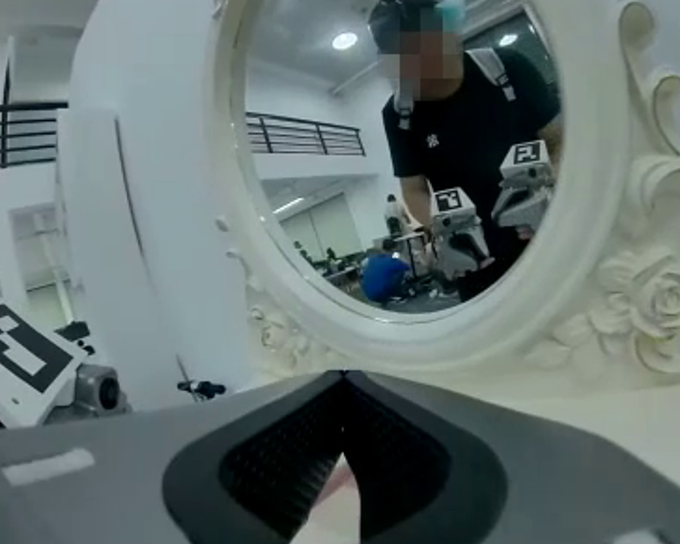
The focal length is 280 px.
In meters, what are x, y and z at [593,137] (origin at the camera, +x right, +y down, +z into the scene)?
(0.185, -0.092, 0.147)

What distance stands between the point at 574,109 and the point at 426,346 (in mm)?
257

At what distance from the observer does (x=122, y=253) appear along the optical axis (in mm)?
923

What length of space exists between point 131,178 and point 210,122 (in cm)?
74.7

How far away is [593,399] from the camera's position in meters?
0.207

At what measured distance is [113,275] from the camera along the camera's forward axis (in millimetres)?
895

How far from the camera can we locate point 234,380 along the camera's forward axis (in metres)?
0.746

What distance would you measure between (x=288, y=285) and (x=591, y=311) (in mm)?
362

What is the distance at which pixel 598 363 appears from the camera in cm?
19.9

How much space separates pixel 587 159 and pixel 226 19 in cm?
52.5

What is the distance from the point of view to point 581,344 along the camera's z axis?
206mm

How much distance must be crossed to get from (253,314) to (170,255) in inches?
19.11

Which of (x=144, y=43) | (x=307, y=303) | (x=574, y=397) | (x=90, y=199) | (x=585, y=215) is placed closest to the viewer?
(x=585, y=215)

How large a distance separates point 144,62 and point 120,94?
1.026 ft

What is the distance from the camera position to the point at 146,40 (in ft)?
2.059

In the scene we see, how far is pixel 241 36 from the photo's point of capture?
0.365 meters

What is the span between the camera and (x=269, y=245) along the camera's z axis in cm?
43.8

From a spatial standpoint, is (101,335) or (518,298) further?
(101,335)

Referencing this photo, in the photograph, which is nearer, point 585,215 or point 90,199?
point 585,215

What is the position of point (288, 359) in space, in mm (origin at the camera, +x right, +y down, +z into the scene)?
(-86, 148, 468)

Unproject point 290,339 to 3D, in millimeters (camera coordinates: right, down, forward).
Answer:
(-80, 110, 456)

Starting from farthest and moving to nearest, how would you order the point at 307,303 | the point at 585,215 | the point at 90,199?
the point at 90,199 > the point at 307,303 > the point at 585,215

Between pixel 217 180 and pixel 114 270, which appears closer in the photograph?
pixel 217 180
